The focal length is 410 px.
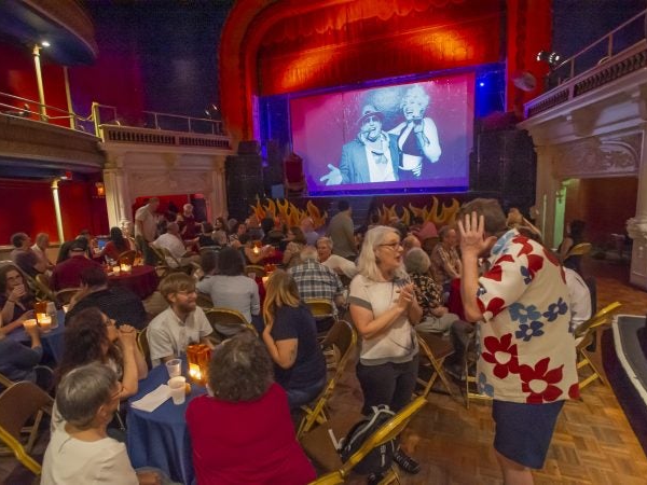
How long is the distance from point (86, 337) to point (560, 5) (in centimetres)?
1212

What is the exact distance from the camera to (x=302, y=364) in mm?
2616

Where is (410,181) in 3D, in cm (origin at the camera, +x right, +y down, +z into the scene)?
(279, -197, 1318)

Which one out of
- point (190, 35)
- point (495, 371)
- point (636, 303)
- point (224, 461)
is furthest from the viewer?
point (190, 35)

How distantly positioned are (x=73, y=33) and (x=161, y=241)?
6.33 metres

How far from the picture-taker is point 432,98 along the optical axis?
12556mm

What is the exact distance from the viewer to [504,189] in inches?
404

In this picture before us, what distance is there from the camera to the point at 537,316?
176cm

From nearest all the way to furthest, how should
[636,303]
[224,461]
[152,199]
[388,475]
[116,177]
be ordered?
[224,461] < [388,475] < [636,303] < [152,199] < [116,177]

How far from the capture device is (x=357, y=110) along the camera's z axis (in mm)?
13540

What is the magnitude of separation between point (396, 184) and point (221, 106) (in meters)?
6.50

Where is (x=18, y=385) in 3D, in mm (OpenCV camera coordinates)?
(-1683, 789, 2180)

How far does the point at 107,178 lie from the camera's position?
9787 millimetres

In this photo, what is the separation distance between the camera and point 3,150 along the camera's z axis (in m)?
6.54

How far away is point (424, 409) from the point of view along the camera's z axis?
3.47m

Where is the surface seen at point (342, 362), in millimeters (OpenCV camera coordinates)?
(136, 880, 2973)

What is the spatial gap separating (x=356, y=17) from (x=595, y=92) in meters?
8.10

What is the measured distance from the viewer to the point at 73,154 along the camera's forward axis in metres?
8.34

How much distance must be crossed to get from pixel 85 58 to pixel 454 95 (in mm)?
10698

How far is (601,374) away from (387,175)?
9886mm

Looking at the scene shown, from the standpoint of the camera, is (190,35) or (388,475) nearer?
(388,475)

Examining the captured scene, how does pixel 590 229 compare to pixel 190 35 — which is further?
pixel 190 35

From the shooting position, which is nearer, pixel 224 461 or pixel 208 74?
pixel 224 461
